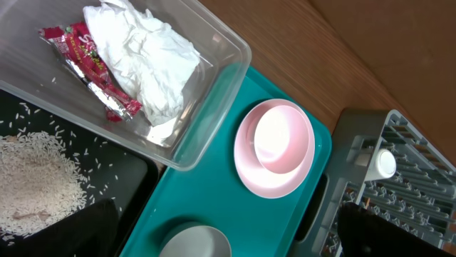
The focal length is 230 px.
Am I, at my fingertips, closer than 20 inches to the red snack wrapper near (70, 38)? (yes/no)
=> Yes
